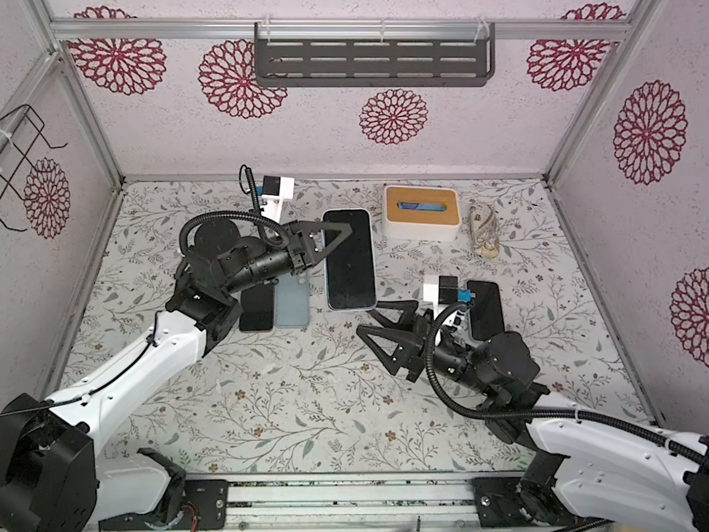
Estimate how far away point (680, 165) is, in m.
0.865
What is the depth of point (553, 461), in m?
0.670
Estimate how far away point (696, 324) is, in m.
0.830
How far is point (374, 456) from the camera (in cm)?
81.0
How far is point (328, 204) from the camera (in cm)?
118.0
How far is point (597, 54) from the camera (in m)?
1.014
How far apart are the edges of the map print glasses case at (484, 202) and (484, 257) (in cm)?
14.7
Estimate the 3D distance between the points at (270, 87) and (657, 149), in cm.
81.9
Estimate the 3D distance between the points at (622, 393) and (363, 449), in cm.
51.1
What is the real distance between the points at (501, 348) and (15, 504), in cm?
54.2
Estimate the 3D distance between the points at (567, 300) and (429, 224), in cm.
33.7
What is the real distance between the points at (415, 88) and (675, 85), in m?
0.495
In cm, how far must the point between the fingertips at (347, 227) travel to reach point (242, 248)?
17.3
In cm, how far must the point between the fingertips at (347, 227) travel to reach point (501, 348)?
26.1
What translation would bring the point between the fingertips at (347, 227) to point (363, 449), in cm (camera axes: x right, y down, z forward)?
3.7, 39.5, 13.5
